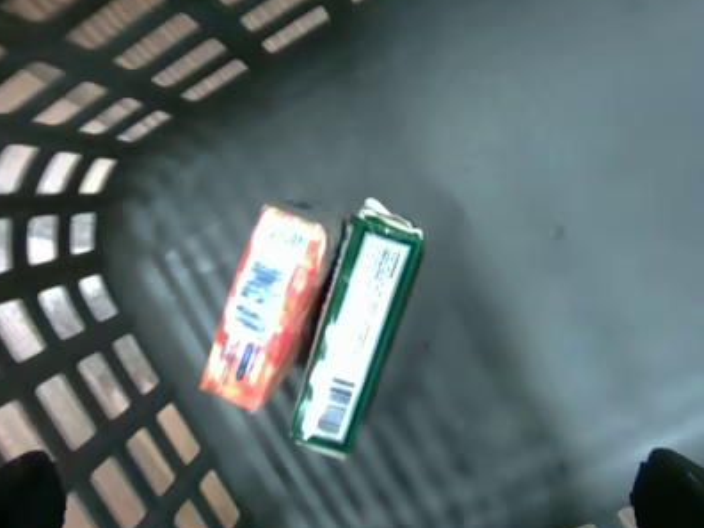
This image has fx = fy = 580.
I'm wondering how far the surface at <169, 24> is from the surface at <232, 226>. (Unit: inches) 4.0 inches or so.
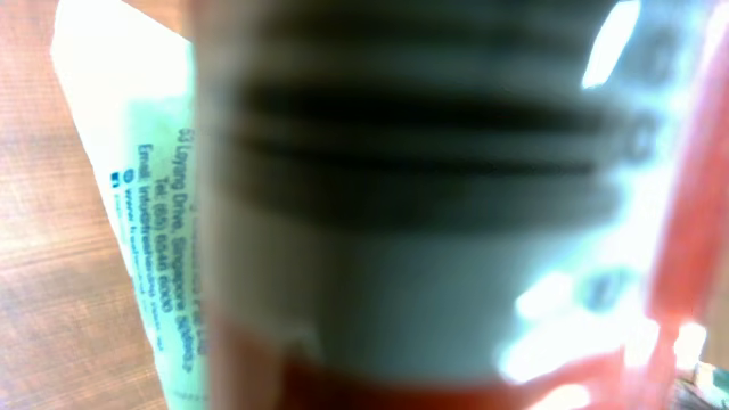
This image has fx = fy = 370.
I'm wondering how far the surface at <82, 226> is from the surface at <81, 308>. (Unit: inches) 1.5 inches or so.
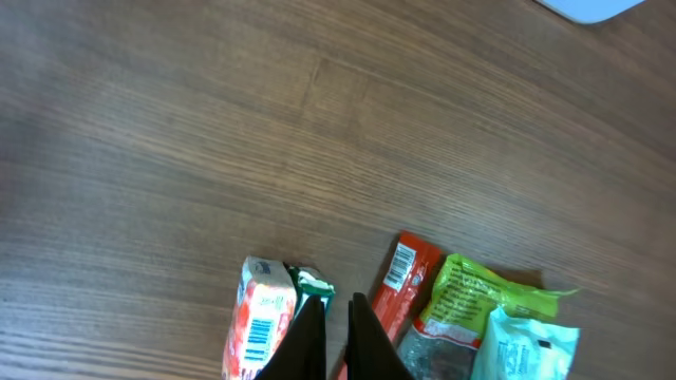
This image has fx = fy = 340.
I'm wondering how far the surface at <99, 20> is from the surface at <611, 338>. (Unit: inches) 20.1 inches or so.
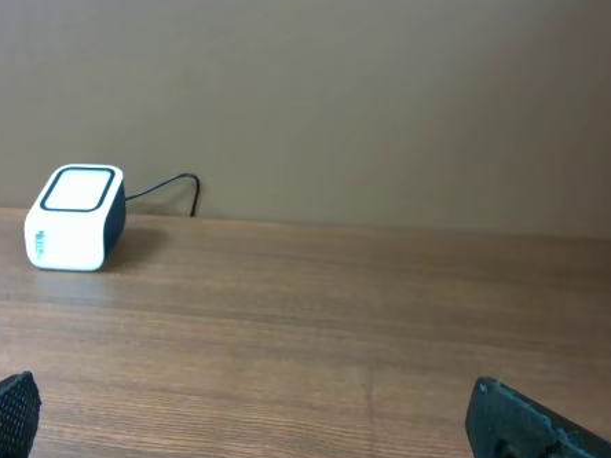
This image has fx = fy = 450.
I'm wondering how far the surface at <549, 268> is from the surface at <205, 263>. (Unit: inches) 15.9 inches or so.
